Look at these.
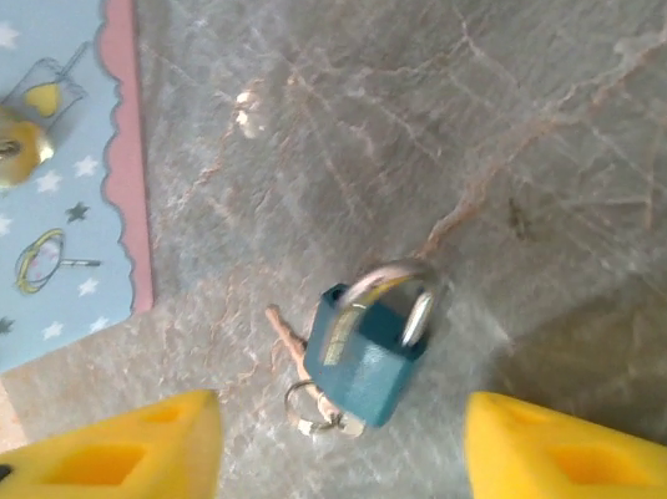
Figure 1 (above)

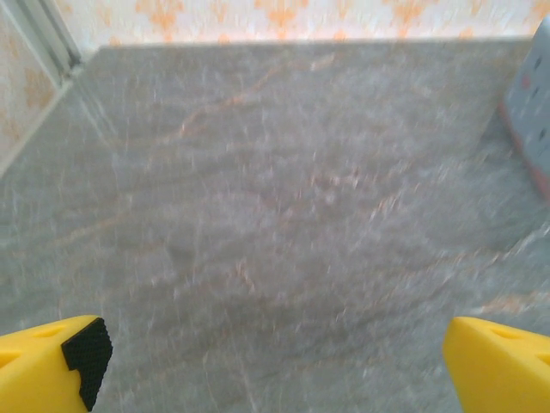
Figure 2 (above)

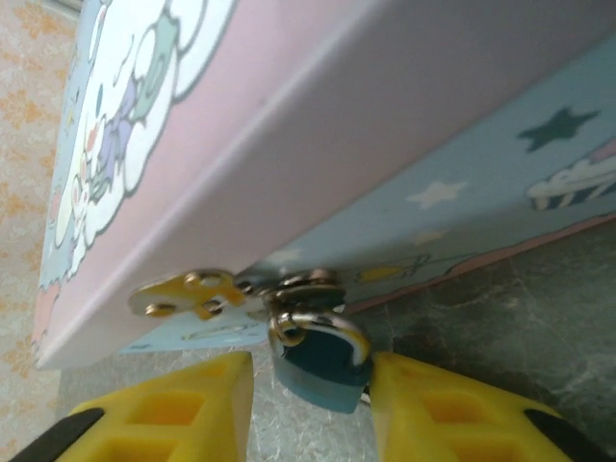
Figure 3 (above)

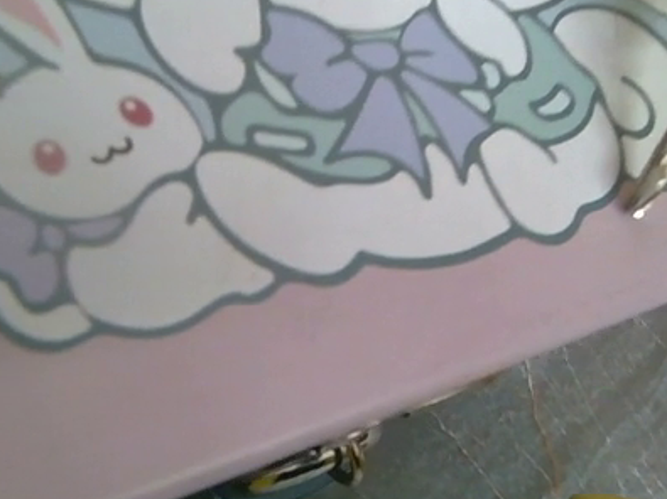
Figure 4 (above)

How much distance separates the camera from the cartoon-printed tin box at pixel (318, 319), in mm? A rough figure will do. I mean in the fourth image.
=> Approximately 61 mm.
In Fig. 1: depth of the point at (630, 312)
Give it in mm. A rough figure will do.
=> Approximately 72 mm.
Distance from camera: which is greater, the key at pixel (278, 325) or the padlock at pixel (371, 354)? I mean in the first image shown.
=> The key.
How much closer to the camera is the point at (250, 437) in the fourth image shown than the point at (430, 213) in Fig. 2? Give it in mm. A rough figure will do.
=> 179 mm.
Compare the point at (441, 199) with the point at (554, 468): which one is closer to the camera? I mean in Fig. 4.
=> The point at (441, 199).
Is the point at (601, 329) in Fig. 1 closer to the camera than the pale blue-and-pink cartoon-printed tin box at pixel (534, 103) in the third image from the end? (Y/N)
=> Y.
